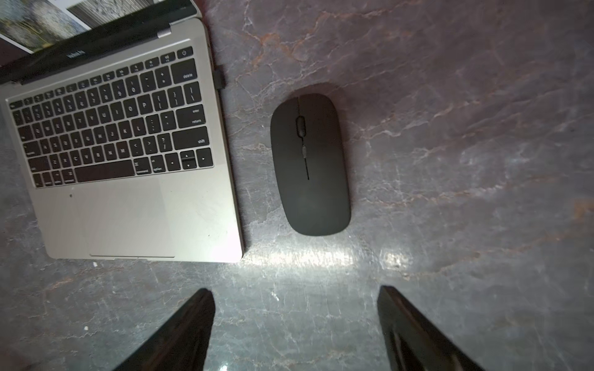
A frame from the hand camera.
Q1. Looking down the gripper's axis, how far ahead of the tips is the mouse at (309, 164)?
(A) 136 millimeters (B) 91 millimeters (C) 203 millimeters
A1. B

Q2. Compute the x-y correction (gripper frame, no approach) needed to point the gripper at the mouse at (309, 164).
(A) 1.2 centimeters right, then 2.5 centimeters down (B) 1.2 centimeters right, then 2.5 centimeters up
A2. B

